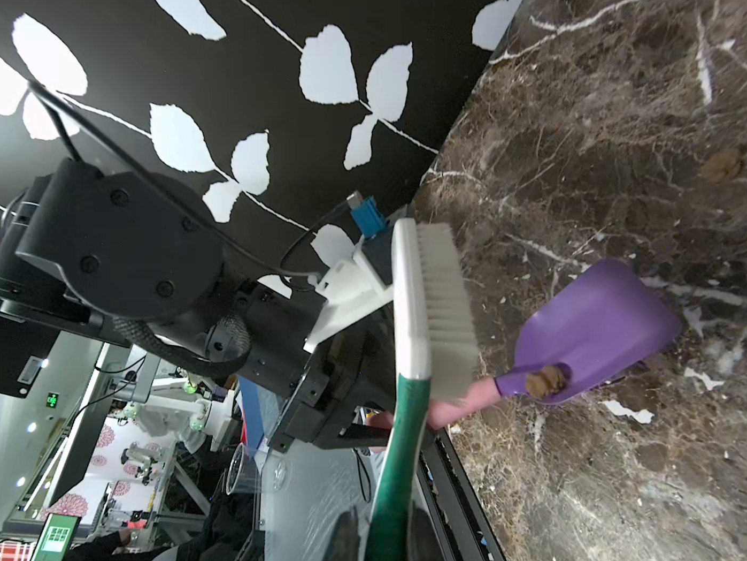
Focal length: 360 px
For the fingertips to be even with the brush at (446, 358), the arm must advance 4 centimetres.
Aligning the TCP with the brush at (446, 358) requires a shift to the right.
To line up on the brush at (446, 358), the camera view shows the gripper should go up.
